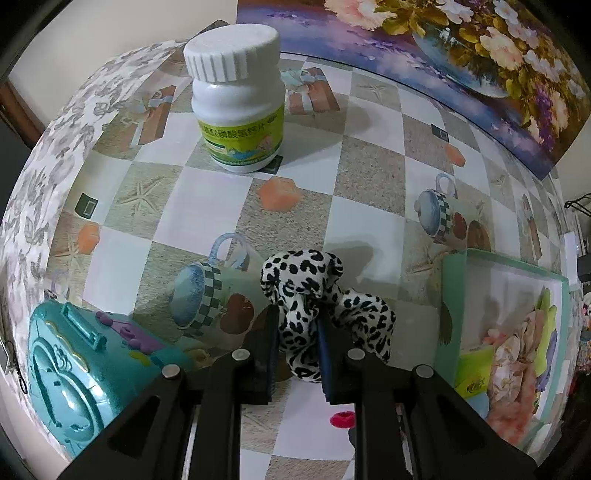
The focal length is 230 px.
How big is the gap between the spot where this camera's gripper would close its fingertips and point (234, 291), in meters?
0.043

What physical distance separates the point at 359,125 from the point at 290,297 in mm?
177

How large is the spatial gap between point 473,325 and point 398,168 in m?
0.156

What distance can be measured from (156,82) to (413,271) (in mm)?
343

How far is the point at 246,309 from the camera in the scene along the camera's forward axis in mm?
142

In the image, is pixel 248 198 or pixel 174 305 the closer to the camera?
pixel 174 305

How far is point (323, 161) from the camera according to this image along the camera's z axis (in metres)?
0.174

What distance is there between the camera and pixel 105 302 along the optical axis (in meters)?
0.132

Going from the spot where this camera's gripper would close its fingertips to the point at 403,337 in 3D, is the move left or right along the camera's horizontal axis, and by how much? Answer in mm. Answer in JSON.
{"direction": "right", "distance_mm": 80}

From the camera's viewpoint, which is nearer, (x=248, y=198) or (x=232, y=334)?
(x=232, y=334)

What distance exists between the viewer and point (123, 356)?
0.067 metres

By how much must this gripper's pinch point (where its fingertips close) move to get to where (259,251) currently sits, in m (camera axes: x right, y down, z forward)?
(-0.024, -0.036, 0.022)

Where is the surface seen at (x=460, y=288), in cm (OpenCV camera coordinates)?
(11.6, 2.4, 12.6)

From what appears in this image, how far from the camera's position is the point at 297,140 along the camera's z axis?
0.178 meters

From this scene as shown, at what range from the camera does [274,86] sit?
4.02 inches

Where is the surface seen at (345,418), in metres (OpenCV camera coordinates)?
(0.029, 0.094, 0.102)

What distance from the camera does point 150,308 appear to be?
136mm

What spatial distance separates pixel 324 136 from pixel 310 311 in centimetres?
15.2

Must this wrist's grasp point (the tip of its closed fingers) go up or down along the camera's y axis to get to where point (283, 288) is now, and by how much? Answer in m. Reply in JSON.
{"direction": "up", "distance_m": 0.018}

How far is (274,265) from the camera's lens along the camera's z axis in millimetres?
114

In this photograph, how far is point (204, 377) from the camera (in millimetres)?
70

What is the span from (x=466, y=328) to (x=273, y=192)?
0.196 m

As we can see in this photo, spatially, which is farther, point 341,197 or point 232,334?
point 341,197

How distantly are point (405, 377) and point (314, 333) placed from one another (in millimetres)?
49

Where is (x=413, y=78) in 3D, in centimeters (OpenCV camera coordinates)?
(16.1, -23.7, 20.6)
